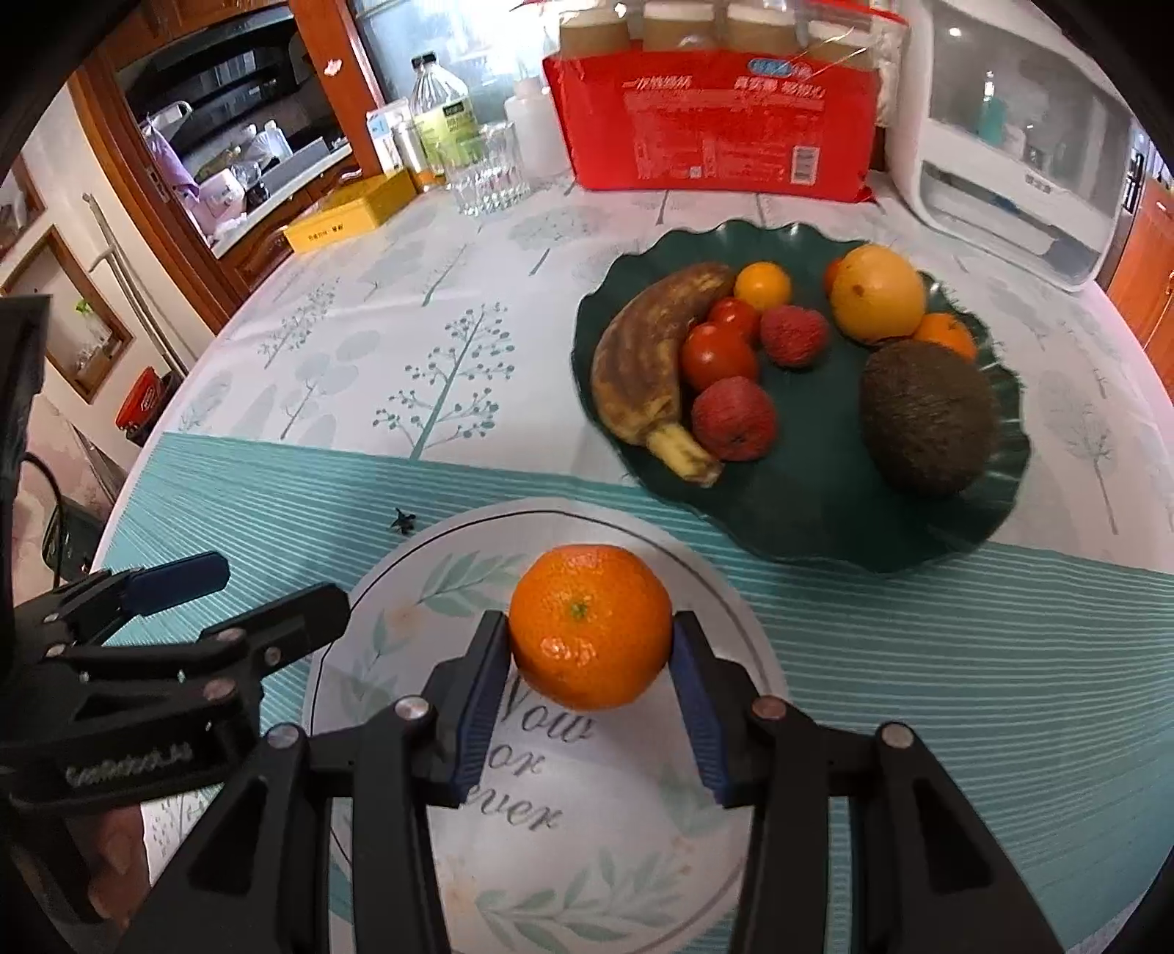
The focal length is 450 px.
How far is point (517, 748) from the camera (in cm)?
14.4
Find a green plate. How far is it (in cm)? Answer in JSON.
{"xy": [817, 498], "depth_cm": 16.4}
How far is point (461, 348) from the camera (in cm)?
25.7
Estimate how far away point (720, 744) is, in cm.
7.0
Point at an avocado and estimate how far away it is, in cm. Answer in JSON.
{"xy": [927, 405], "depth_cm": 12.3}
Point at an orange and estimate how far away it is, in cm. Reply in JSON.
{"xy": [588, 610], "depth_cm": 10.3}
